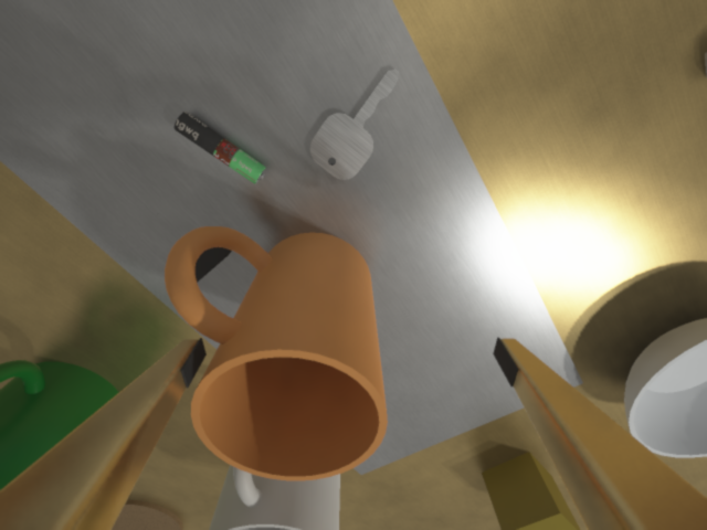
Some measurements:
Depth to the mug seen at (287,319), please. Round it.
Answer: 12 cm
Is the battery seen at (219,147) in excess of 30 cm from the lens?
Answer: Nope
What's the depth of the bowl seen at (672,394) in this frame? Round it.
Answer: 25 cm
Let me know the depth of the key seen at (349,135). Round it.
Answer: 16 cm
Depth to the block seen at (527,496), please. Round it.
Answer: 27 cm
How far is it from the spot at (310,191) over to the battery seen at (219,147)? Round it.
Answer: 5 cm
